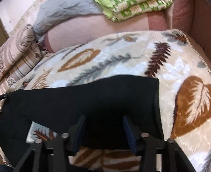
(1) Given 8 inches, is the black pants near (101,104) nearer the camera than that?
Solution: yes
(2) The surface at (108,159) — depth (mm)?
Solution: 98
